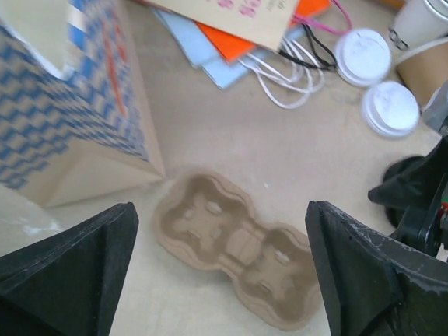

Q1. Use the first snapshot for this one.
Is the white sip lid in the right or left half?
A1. Right.

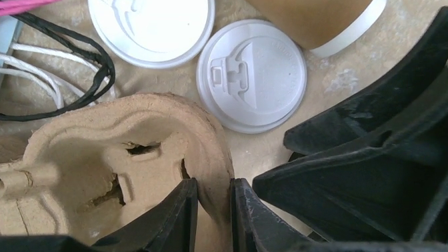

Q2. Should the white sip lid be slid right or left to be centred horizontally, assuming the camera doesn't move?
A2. Right.

